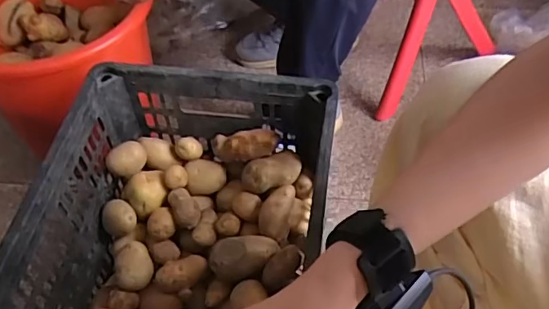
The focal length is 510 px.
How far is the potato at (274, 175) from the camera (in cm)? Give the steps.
Endpoints: (241, 182), (300, 162)
Real size ≈ 9.2 cm
Size in the image = √((300 - 241)² + (182 - 162)²) = 62 px
Distance from the camera = focal length × real size / size in the image = 510 × 9.2 / 62 = 75.7 cm
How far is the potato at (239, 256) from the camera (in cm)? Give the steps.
Endpoints: (209, 268), (279, 245)
Real size ≈ 10.1 cm
Size in the image = √((279 - 209)² + (268 - 245)²) = 74 px
Distance from the camera = focal length × real size / size in the image = 510 × 10.1 / 74 = 69.6 cm
